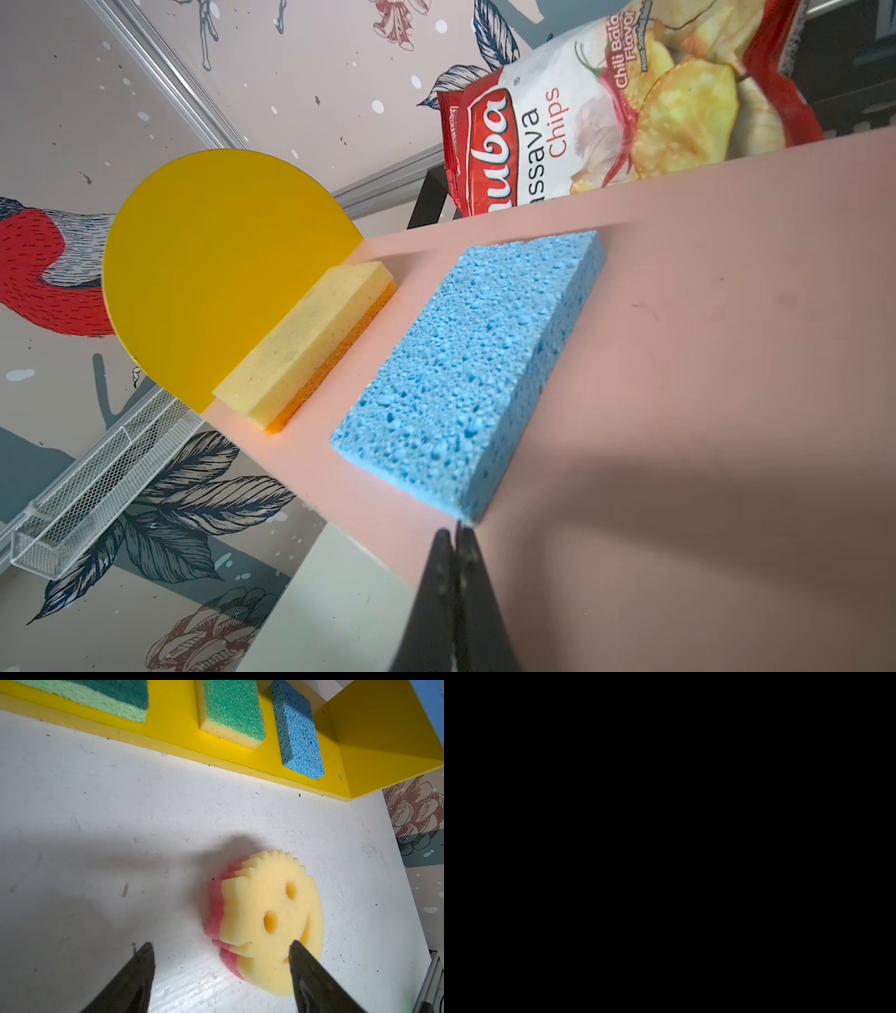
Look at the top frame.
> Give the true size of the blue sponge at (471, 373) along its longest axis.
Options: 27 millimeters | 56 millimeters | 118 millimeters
118 millimeters
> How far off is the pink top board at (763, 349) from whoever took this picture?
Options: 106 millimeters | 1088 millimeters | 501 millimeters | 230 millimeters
106 millimeters
